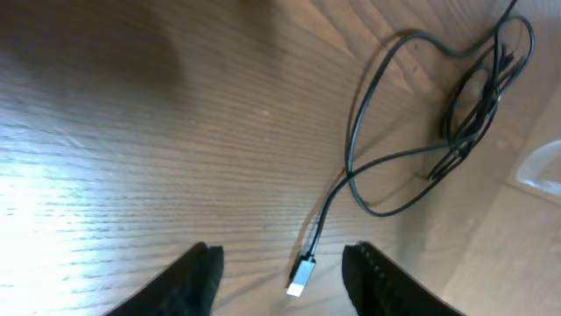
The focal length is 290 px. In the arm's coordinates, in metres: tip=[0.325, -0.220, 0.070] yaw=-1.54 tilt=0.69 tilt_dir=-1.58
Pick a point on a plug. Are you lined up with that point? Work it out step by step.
Plug: at (302, 269)
Going straight down, the gripper lands at: (185, 167)
Gap right in the picture ≈ 0.084 m
Gap up in the picture ≈ -0.129 m
Picture right, in the arm's axes = (cos(yaw), sin(yaw)) = (cos(-1.54), sin(-1.54)) = (0.031, -1.000)
Picture up, in the arm's axes = (-sin(yaw), cos(yaw)) = (1.000, 0.031)
Move = gap right × picture right + gap up × picture up = 0.084 × (0.031, -1.000) + (-0.129) × (1.000, 0.031) = (-0.126, -0.088) m
New position = tip + move = (0.325, -0.220) + (-0.126, -0.088) = (0.199, -0.308) m
Distance to move = √((-0.126)² + (-0.088)²) = 0.154 m
Lined up (within 0.02 m)? 0.154 ≥ 0.02, so no
